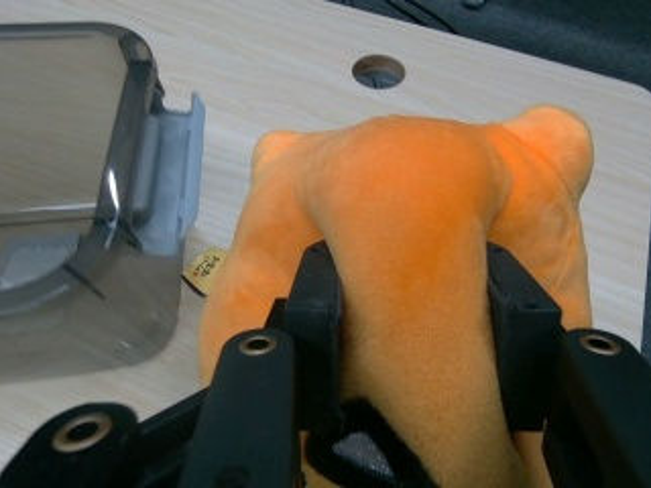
Could you estimate how far the surface at (491, 456) is from the camera?
(a) 141 millimeters
(b) 35 millimeters
(c) 70 millimeters
=> c
distance camera the surface at (271, 334)
(a) 286 millimeters
(b) 37 millimeters
(c) 144 millimeters
(d) 73 millimeters
=> d
i need the depth for the surface at (257, 312)
(a) 28 millimeters
(b) 55 millimeters
(c) 222 millimeters
(d) 111 millimeters
=> d
Is the surface at (523, 39) located more distant from the camera compared to the surface at (485, 190)?
(a) No
(b) Yes
=> b
Distance from the surface at (491, 456) to the surface at (271, 334)?
(a) 41 millimeters
(b) 20 millimeters
=> a
Based on this photo, what's the distance between the surface at (338, 273) and the surface at (485, 190)?
(a) 64 millimeters
(b) 36 millimeters
(c) 20 millimeters
(d) 11 millimeters
=> b
